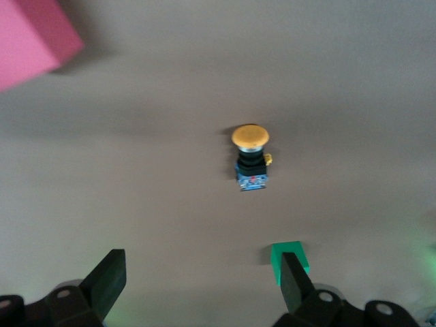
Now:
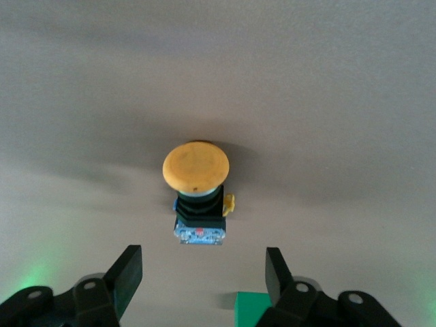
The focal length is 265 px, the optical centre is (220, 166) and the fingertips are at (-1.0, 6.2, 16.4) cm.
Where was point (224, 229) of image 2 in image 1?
[267, 174]
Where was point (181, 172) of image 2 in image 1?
[244, 138]
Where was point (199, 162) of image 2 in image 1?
[252, 133]
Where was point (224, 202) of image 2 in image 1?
[265, 158]
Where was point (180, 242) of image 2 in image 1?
[240, 190]
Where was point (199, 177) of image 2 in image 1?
[255, 139]
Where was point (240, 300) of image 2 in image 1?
[276, 250]
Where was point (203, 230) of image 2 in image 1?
[255, 178]
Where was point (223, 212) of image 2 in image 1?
[265, 163]
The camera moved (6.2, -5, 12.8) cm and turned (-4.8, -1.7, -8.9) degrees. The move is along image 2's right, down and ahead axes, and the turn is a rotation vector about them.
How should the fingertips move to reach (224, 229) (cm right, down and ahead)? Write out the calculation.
Same point in image 1: (267, 174)
Lens distortion: small
Corrected for the turn = (267, 174) rotated by (4.8, 1.7, 8.9) degrees = (275, 160)
Disparity in y = 160 − 229 = -69 px
Pixels from centre = 160 − 166 = -6 px
Depth = (focal length × move down − pixels from centre × move ahead) ÷ disparity = (265 × (-5) − (-6) × 12.8) ÷ (-69) = (-1325 − (-76.8)) ÷ (-69) = -1248.2 ÷ (-69) = 18.1 cm
Right of the camera = (x − centre x) × depth ÷ focal length = (224 − 220) × 18.1 ÷ 265 = 0.3 cm
Down from the camera = (y − centre y) × depth ÷ focal length = (229 − 166) × 18.1 ÷ 265 = 4.3 cm
Offset = (right, down, depth) − fingertips = (0.3, 4.3, 18.1) − (-1.0, 6.2, 16.4) = (1.3, -1.9, 1.7) cm
Would the fingertips close on that exact spot? no
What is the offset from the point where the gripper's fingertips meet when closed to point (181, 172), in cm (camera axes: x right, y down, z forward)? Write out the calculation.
Same point in image 1: (244, 138)
Lens distortion: small
Corrected for the turn = (244, 138) rotated by (4.8, 1.7, 8.9) degrees = (258, 120)
Disparity in x = 258 − 181 = 77 px
Pixels from centre = 258 − 220 = 38 px
Depth = (focal length × move right − pixels from centre × move ahead) ÷ disparity = (265 × 6.2 − 38 × 12.8) ÷ 77 = (1643 − 486.4) ÷ 77 = 1156.6 ÷ 77 = 15.0 cm
Right of the camera = (x − centre x) × depth ÷ focal length = (181 − 220) × 15.0 ÷ 265 = -2.2 cm
Down from the camera = (y − centre y) × depth ÷ focal length = (172 − 166) × 15.0 ÷ 265 = 0.3 cm
Offset = (right, down, depth) − fingertips = (-2.2, 0.3, 15.0) − (-1.0, 6.2, 16.4) = (-1.2, -5.9, -1.4) cm
Would the fingertips close on that exact spot? no
